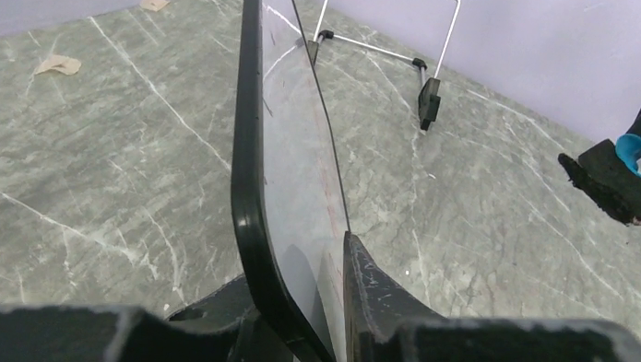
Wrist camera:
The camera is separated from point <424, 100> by 19 inches.
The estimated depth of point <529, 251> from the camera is 14 inches.
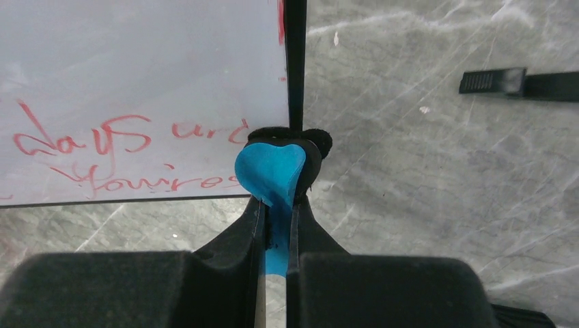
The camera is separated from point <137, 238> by 10 inches.
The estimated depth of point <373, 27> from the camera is 8 inches.
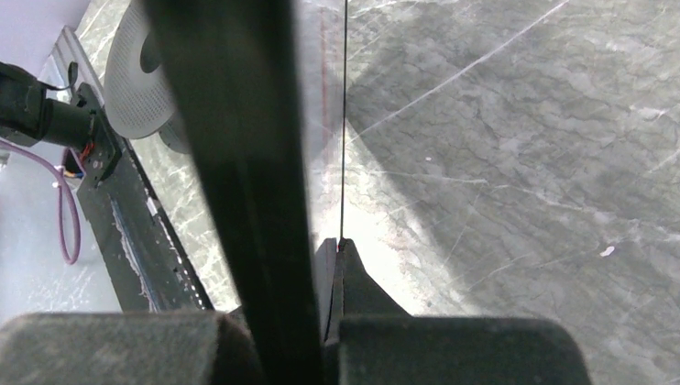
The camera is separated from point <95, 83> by 25 inches.
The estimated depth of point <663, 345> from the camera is 8 inches.
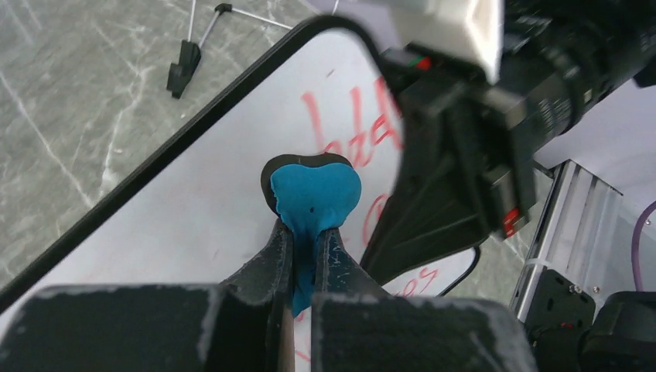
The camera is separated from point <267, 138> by 5 inches.
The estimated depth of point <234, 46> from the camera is 17 inches.
